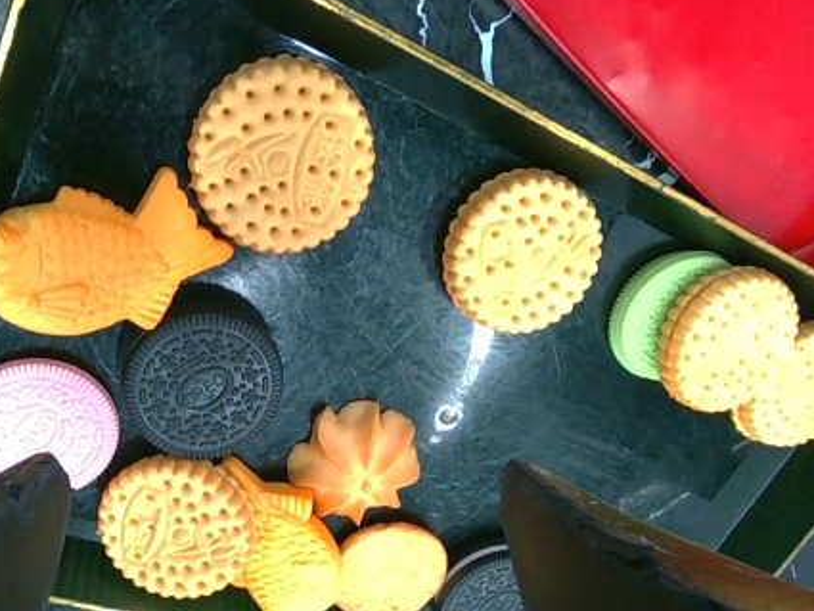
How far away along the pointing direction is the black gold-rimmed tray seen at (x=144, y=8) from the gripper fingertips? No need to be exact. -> Approximately 10 centimeters.
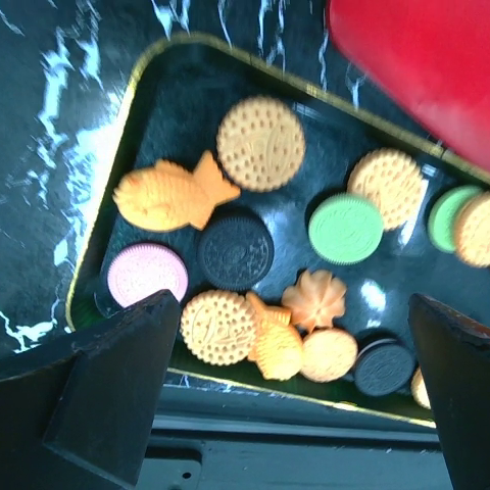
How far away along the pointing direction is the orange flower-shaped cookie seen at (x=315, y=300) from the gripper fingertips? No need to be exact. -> Approximately 6 centimeters.
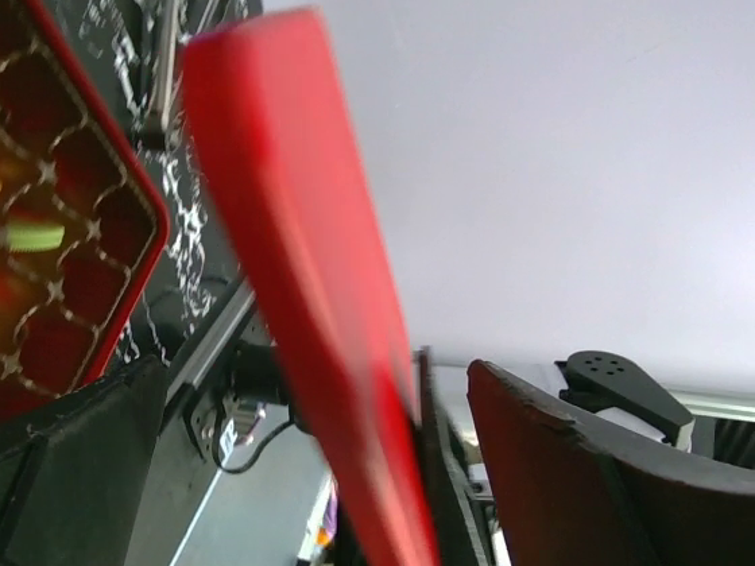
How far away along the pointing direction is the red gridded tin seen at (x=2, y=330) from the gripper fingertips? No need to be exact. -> Approximately 7 centimeters.
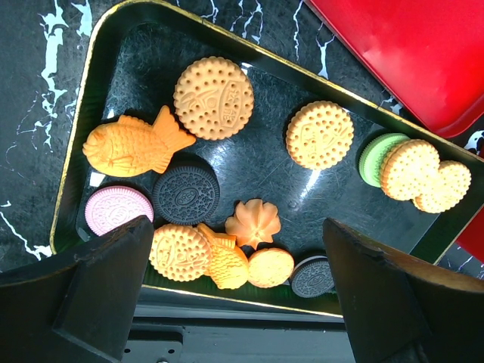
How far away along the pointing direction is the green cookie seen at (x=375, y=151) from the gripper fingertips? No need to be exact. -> Approximately 8 centimeters.
